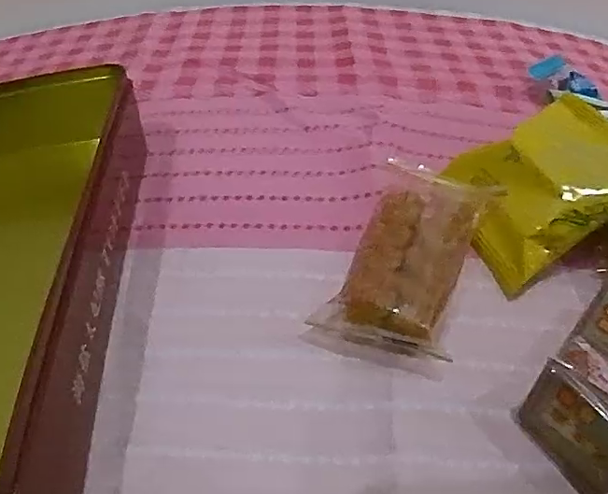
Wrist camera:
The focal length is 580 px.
camera to the spot at (59, 419) distance pls
(in inches) Digits only.
5.9
What's the z-distance of the spot at (422, 112) from the camera? (in inches) Digits only.
13.0
does the spot at (151, 191) sit further than 30 in away from the lens
Nope
distance from camera to the spot at (221, 93)? (in inches) Digits only.
13.7
Need to know if the spot at (275, 203) is further from the camera than the spot at (73, 363).
Yep
How far apart are the spot at (59, 419) and the spot at (99, 99) in real space, point to point? (in inches) Digits only.
7.6
So how far away from us is the spot at (99, 99) in this picture? (in inches) Digits only.
11.3
What's the length of the vector from the spot at (221, 93) to the spot at (73, 363)? (in inches) Digits only.
8.8
